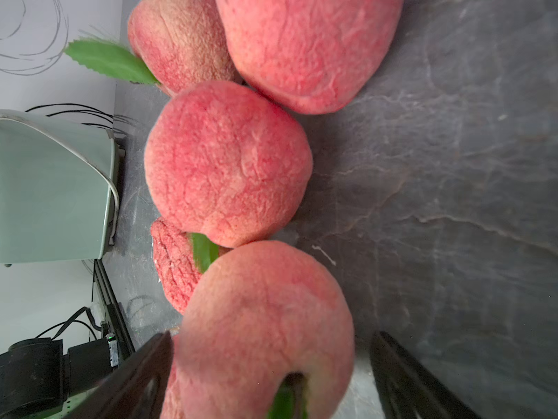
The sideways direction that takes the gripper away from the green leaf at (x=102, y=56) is right.
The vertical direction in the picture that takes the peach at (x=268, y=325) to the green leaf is up.
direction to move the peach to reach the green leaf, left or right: left
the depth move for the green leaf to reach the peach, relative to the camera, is closer
